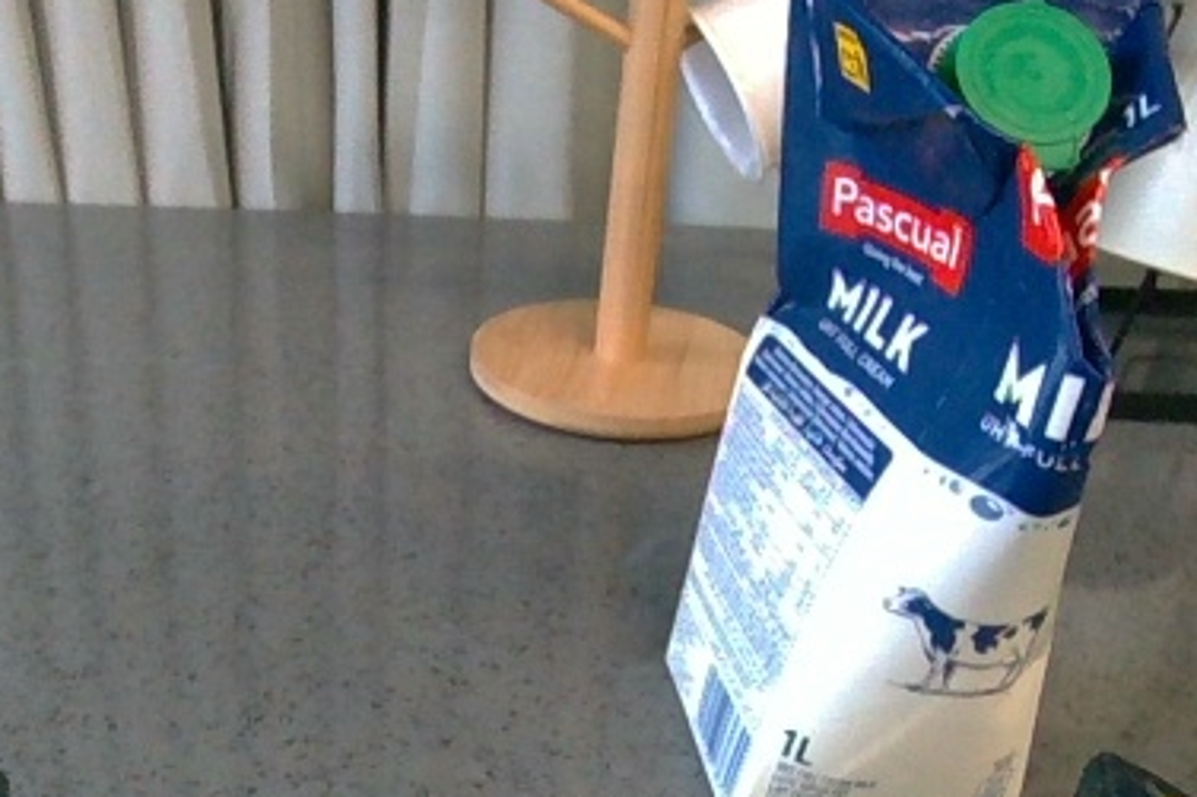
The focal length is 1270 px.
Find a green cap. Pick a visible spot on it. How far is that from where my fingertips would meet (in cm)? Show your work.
Where the fingertips would meet: pixel (521, 776), depth ≈ 10.2 cm
Green cap: pixel (1027, 61), depth ≈ 23.3 cm
Ahead = object depth - fingertip depth = 23.3 - 10.2 = 13.1 cm
Right of the fingertips ≈ 10.5 cm
Down from the fingertips ≈ -10.4 cm
Distance = √(ahead² + right² + down²) = √(13.1² + 10.5² + (-10.4)²) = 19.7 cm
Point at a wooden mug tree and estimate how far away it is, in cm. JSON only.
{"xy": [623, 369], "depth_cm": 52.3}
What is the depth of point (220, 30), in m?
0.70
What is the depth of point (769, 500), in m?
0.30
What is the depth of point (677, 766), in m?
0.33
